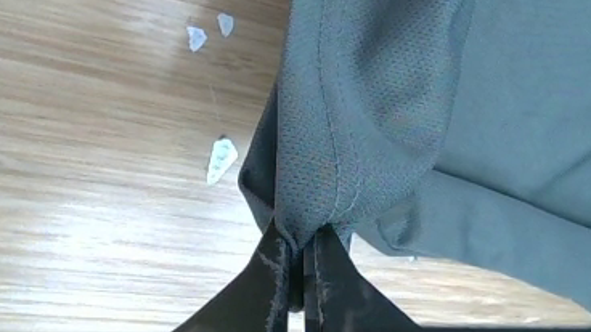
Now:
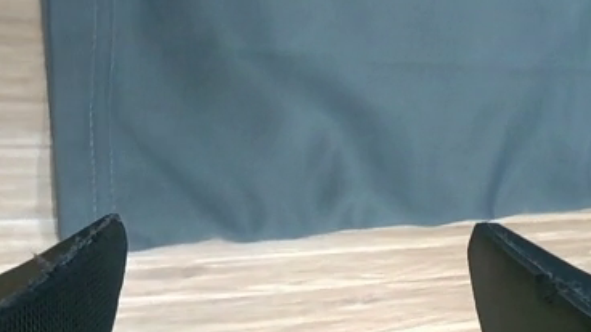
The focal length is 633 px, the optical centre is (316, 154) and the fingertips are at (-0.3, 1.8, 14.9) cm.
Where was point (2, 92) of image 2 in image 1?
[21, 245]
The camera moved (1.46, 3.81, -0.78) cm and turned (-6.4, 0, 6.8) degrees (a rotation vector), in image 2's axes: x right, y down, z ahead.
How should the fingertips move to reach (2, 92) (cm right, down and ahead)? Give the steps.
Same point in image 1: (21, 245)
Lens distortion: small
Corrected for the turn = (21, 245) rotated by (6.4, 0, -6.8) degrees = (33, 208)
Disparity in y = 208 - 92 = 116 px
Pixels from centre = 208 - 154 = 54 px
Depth = (focal length * move down - pixels from centre * move ahead) / disparity = (633 * 3.81 - 54 * (-0.78)) / 116 = (2411.73 - (-42.12)) / 116 = 2453.85 / 116 = 21.2 cm
Right of the camera = (x - centre x) * depth / focal length = (2 - 316) * 21.2 / 633 = -10.5 cm
Down from the camera = (y - centre y) * depth / focal length = (92 - 154) * 21.2 / 633 = -2.1 cm
From the fingertips = (right, down, depth) - fingertips = (-10.5, -2.1, 21.2) - (-0.3, 1.8, 14.9) = (-10.2, -3.9, 6.3) cm
Between the fingers? no
